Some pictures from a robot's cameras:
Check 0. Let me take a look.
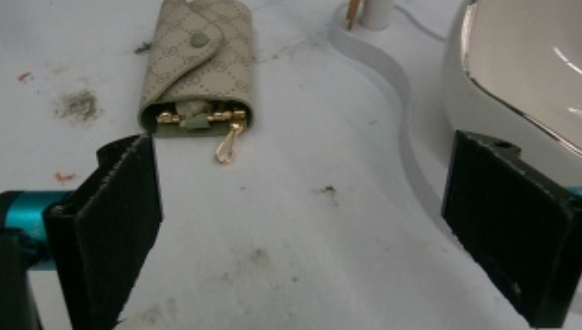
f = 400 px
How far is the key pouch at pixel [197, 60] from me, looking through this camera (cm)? It's about 21.8 centimeters away.
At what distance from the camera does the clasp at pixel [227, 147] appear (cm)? Its depth is about 22.1 centimeters.
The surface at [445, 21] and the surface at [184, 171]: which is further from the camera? I'd go with the surface at [445, 21].
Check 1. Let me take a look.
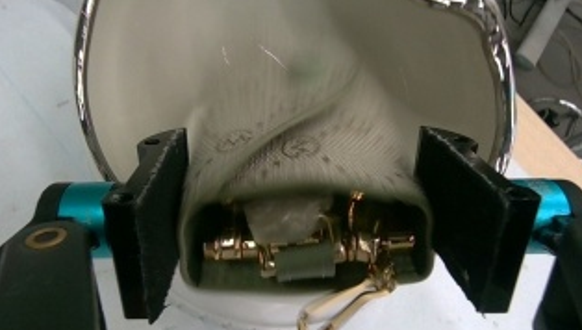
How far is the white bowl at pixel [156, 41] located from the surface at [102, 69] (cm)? About 1.9 centimeters apart.
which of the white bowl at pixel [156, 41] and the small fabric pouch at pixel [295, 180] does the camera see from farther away It would be the white bowl.
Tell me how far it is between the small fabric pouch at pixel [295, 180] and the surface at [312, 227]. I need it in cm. That's roughly 1.1 centimeters.
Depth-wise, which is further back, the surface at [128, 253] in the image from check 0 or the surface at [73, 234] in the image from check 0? That would be the surface at [128, 253] in the image from check 0.
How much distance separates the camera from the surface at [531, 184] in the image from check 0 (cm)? About 8.1 centimeters.
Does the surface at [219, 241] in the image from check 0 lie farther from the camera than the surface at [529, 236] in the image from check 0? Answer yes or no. Yes
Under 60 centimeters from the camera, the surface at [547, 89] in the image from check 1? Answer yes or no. No
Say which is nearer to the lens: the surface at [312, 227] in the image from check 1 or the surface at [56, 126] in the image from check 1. Should be the surface at [312, 227] in the image from check 1.
